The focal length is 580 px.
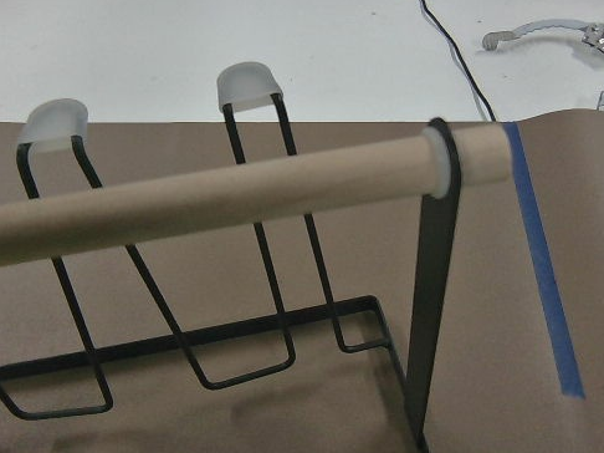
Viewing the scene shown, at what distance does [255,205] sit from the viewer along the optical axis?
134 mm

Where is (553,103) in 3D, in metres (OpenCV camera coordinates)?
(0.245, -0.119, 0.553)

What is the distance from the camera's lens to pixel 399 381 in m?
0.281

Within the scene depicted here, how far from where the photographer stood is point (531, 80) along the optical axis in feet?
1.900

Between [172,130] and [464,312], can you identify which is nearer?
[464,312]

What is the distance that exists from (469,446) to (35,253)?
209mm

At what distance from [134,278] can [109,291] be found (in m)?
0.015

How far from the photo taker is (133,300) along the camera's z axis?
1.064 feet

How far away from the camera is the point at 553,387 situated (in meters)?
0.275

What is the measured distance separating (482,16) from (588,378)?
0.500 m

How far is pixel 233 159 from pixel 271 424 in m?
0.184

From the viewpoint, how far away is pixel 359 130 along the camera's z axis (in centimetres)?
40.2

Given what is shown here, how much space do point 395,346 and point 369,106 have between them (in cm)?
33.6

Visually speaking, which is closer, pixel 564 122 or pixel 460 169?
pixel 460 169

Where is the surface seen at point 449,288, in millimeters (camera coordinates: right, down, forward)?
(80, 33, 314)

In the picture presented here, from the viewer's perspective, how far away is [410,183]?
0.440 feet

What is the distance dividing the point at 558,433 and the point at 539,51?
466mm

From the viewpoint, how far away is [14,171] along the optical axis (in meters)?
0.401

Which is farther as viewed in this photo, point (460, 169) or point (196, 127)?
point (196, 127)

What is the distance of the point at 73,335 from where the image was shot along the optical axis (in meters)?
0.313

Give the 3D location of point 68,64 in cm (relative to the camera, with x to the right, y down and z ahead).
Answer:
(-26.6, -18.6, 66.1)

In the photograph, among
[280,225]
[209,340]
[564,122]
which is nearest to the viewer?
[209,340]

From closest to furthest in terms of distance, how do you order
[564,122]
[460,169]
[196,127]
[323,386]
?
[460,169]
[323,386]
[564,122]
[196,127]
